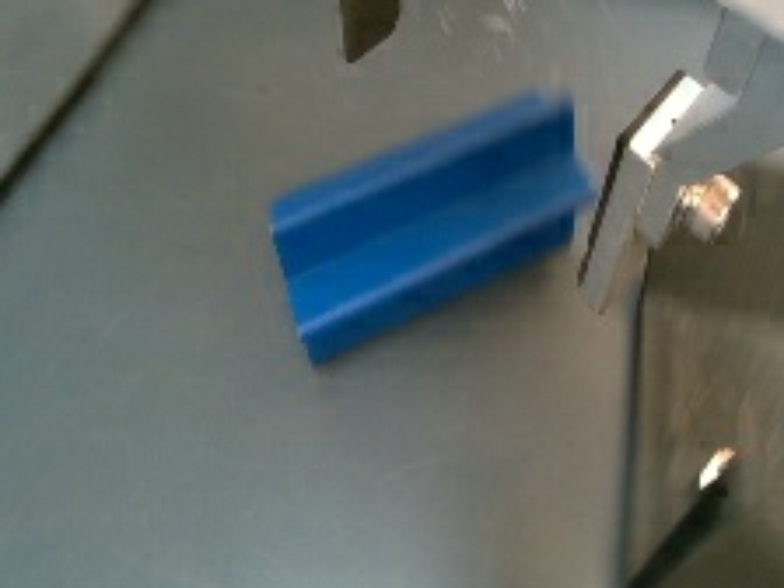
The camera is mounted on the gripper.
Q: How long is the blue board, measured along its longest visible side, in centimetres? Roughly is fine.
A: 10 centimeters
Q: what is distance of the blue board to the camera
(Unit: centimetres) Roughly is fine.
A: 17 centimeters
